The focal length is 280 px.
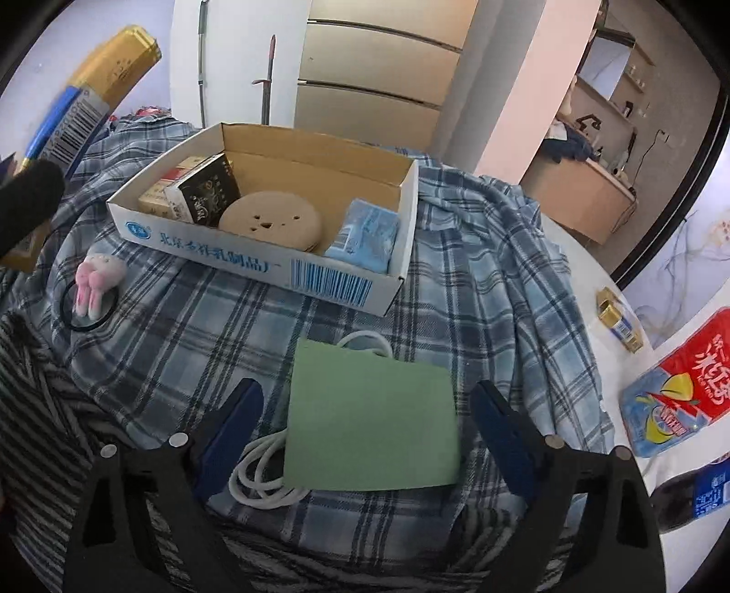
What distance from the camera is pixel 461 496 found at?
0.356 ft

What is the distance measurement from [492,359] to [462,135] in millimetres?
1425

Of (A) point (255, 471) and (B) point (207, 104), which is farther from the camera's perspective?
(B) point (207, 104)

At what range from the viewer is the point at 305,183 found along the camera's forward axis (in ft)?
0.861

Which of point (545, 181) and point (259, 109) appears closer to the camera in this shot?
point (545, 181)

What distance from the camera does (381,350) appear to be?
0.167 meters

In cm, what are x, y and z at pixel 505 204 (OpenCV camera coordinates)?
(13.9, -9.9, 24.0)

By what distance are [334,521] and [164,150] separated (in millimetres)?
449

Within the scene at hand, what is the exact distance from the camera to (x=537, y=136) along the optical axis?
871 mm

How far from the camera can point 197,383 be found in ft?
0.436

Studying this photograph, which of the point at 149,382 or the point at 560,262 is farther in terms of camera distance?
the point at 560,262

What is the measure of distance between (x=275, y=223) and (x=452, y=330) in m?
0.152

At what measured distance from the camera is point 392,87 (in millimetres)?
748

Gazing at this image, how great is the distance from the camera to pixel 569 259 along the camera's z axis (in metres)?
0.319

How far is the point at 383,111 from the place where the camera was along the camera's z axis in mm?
822

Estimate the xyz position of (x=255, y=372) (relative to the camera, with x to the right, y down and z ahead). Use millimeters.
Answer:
(-61, 38, 146)

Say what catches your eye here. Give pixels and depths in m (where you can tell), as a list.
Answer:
- small pink plush bunny (98, 278)
- green card (372, 424): 0.124 m
- round tan disc (272, 221): 0.197 m
- blue tissue packet (367, 235): 0.194 m
- open cardboard box (205, 248): 0.162 m

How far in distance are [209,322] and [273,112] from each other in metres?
1.562
